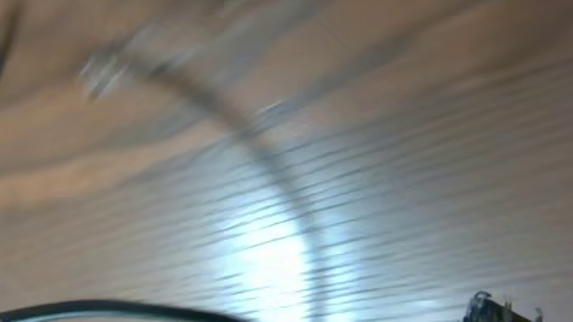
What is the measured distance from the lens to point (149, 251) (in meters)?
0.19

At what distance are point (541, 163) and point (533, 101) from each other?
0.066 ft

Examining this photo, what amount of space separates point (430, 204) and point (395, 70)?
0.156 ft

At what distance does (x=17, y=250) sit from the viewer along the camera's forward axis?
0.20 m

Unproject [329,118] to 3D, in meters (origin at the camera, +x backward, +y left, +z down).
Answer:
(-0.156, -0.014, -0.014)

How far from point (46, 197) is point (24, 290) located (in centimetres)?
5.7

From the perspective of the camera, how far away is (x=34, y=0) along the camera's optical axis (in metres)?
0.15

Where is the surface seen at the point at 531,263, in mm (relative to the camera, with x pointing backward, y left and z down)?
(-165, -81, 34)

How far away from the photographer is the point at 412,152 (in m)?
0.16

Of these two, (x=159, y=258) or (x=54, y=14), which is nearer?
(x=54, y=14)

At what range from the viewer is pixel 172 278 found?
0.19 meters

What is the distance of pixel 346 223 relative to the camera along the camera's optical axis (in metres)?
0.17

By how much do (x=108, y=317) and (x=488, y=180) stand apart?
0.17 meters

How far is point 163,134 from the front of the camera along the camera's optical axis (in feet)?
0.55

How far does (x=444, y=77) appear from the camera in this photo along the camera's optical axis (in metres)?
0.15

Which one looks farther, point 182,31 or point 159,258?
point 159,258

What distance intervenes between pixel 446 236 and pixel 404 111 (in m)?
0.05

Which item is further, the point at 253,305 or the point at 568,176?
the point at 253,305

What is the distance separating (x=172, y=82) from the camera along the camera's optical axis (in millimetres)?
159

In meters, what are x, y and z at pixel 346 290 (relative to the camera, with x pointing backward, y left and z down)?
(-0.179, -0.022, 0.049)
